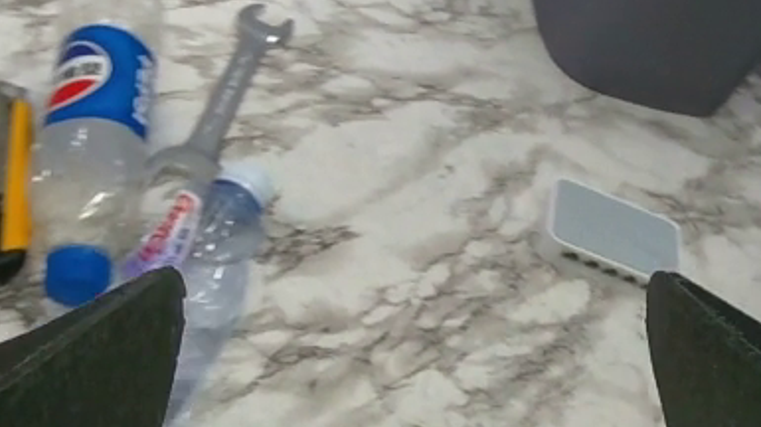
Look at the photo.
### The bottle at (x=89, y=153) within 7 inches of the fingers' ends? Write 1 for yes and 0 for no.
0

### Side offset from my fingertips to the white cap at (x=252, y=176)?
10.6 centimetres left.

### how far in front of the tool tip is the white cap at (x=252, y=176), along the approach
20.9 centimetres.

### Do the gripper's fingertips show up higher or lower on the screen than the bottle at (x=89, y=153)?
Lower.

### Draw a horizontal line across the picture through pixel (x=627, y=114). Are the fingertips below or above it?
Below.

